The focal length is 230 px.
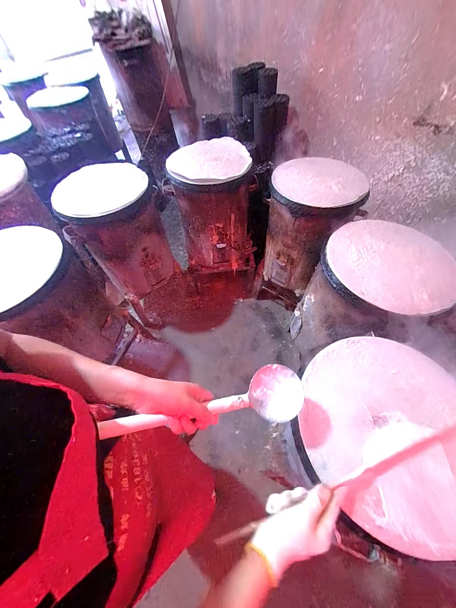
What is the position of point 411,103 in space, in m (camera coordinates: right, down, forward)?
(0.810, -0.887, 1.015)

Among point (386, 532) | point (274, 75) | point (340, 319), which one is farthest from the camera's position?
point (274, 75)

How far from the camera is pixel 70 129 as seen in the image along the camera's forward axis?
52.27 inches

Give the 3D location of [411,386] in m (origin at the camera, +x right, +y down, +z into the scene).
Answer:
(0.394, 0.178, 0.493)

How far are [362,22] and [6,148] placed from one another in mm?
1824

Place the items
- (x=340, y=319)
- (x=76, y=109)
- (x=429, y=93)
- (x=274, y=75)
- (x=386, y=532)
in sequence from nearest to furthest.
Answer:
(x=386, y=532) < (x=340, y=319) < (x=429, y=93) < (x=274, y=75) < (x=76, y=109)

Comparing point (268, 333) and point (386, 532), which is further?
point (268, 333)

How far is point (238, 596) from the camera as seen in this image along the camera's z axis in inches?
10.94

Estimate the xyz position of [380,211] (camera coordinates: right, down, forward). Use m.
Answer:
(0.881, -0.533, 1.323)

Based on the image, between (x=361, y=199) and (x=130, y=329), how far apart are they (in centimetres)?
131.2

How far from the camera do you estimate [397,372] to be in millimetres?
510

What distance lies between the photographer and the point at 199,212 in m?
1.051

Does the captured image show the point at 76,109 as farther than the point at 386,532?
Yes

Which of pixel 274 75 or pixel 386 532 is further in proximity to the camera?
pixel 274 75

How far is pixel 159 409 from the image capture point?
315 mm

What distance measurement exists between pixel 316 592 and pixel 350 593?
0.404 feet

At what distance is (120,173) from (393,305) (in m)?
1.107

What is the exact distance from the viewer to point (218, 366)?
135.0 centimetres

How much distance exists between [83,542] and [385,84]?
1.690 meters

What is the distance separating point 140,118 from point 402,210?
6.009 ft

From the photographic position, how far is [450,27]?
844 mm

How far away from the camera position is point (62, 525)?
0.581 feet

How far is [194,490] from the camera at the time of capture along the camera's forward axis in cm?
60.0
